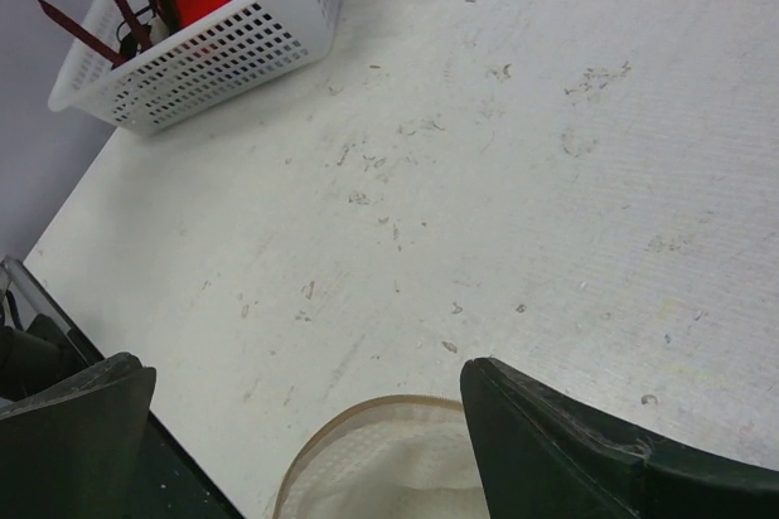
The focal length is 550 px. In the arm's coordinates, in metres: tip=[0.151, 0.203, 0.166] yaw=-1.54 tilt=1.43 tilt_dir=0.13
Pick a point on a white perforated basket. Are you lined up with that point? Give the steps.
White perforated basket: at (265, 33)
Going straight down, the gripper lands at: (457, 451)
Gap right in the image ≈ -0.123 m
Gap up in the image ≈ 0.382 m
Image right, in the arm's axes = (cos(yaw), sin(yaw)) = (cos(-1.54), sin(-1.54)) = (0.031, -1.000)
Image up, in the arm's axes = (-sin(yaw), cos(yaw)) = (1.000, 0.031)
Move = gap right × image right + gap up × image up = -0.123 × (0.031, -1.000) + 0.382 × (1.000, 0.031) = (0.378, 0.135) m
Target = tip + move = (0.151, 0.203) + (0.378, 0.135) = (0.529, 0.338) m
Length of the move = √(0.378² + 0.135²) = 0.401 m
Lined up (within 0.02 m)? 0.401 ≥ 0.02, so no
